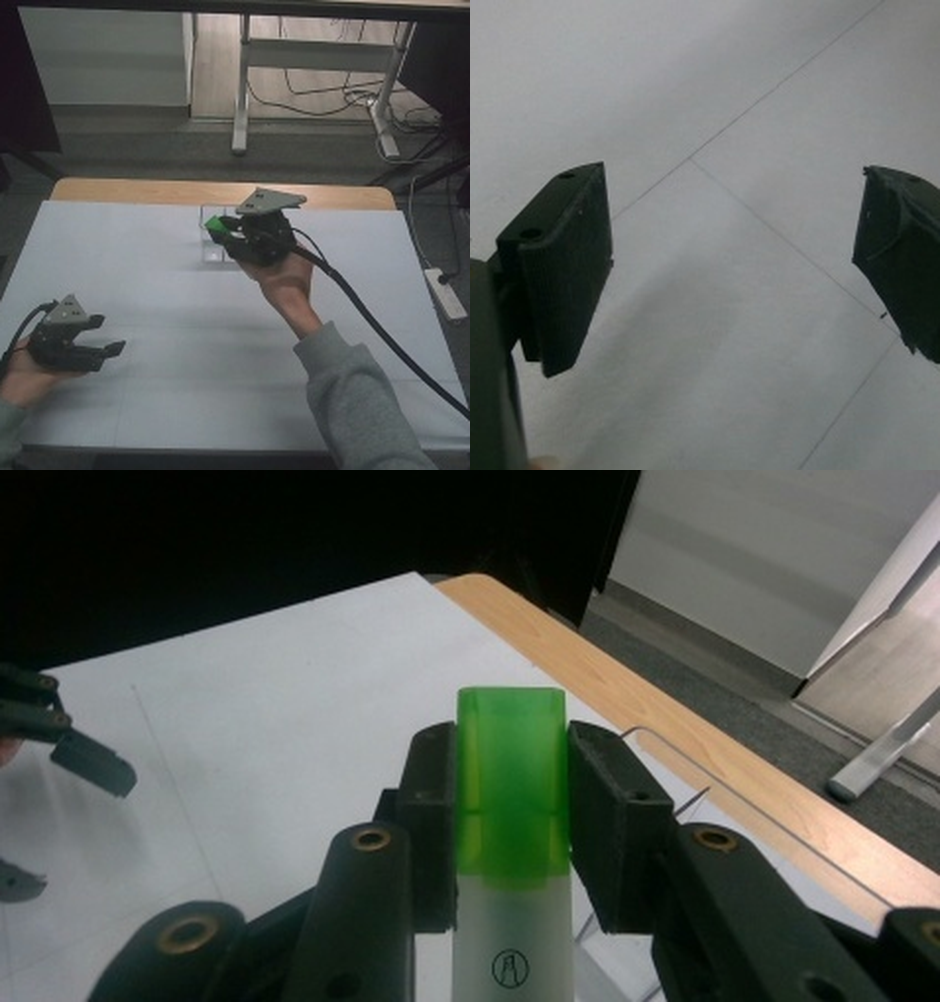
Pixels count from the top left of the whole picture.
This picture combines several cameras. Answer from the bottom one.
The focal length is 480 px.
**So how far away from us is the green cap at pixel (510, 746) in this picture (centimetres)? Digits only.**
8.7

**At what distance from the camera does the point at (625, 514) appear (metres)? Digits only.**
1.687

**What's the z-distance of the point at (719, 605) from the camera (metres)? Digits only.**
1.569

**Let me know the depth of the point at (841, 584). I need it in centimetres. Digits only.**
129.6

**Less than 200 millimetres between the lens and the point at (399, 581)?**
no

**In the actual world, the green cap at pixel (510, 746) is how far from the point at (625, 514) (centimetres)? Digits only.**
186.0

